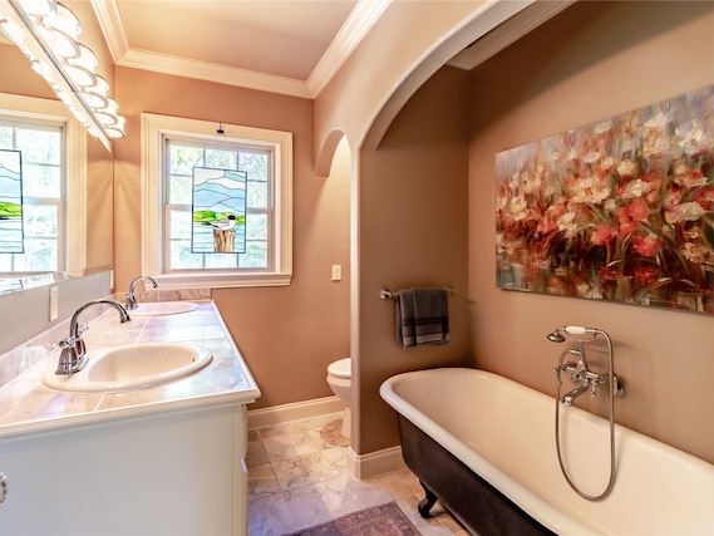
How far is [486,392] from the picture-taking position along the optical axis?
2121 millimetres

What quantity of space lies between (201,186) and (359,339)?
5.23ft

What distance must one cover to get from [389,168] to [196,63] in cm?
154

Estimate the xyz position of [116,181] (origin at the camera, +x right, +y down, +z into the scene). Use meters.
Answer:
(-1.52, -0.55, 2.39)

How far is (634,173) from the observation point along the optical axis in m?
1.48

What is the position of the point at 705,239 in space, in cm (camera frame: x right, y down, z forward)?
(125, -10, 127)

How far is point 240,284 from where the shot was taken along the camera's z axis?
270cm

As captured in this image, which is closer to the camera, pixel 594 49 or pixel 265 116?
pixel 594 49

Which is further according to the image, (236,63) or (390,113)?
(236,63)

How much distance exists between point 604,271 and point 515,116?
104 cm

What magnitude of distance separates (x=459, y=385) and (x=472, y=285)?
2.16 feet

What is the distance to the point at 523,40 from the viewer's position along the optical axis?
80.3 inches

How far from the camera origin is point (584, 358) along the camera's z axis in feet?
5.35

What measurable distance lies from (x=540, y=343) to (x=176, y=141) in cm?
267

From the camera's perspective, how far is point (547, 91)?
1.90 m

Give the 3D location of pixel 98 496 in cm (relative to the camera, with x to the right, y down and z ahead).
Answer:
(-60, 53, 88)

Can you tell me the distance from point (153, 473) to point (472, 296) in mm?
1999

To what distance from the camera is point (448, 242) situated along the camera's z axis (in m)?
2.39

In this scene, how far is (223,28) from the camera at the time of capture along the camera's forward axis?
7.05ft

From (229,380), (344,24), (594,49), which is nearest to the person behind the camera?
(229,380)

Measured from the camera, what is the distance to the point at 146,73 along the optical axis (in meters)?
2.47

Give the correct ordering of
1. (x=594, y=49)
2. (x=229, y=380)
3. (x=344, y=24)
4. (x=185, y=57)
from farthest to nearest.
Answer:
(x=185, y=57) → (x=344, y=24) → (x=594, y=49) → (x=229, y=380)

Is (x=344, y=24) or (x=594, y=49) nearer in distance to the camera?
(x=594, y=49)
